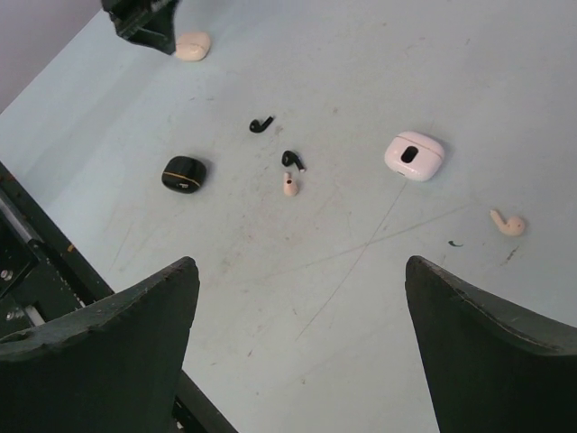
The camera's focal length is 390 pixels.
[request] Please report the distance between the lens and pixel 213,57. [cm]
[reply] 55.8 cm.
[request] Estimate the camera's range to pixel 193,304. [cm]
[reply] 14.5 cm or so.
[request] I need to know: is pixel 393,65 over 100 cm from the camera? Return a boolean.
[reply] false
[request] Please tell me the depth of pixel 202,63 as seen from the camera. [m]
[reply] 0.560 m from the camera.
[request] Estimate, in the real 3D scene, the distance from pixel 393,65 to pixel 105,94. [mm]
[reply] Estimated: 436 mm.
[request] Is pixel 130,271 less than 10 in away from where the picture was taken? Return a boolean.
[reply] false
